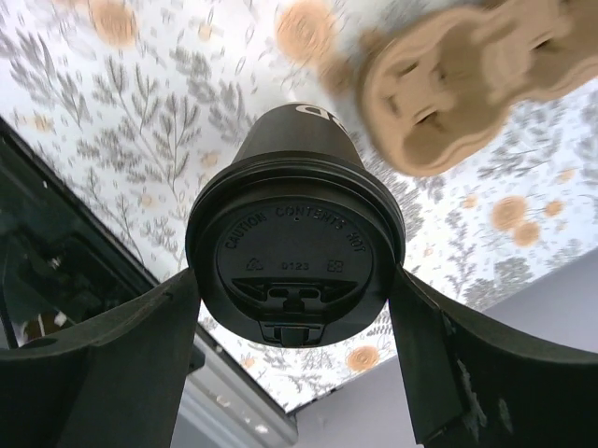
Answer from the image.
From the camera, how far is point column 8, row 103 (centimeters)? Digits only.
27.6
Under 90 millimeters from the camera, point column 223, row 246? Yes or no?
no
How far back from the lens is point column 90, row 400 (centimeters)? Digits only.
6.8
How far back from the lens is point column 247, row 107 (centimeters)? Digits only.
30.5
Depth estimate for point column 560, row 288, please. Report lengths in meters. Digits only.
0.455
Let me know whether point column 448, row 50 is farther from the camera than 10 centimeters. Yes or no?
yes
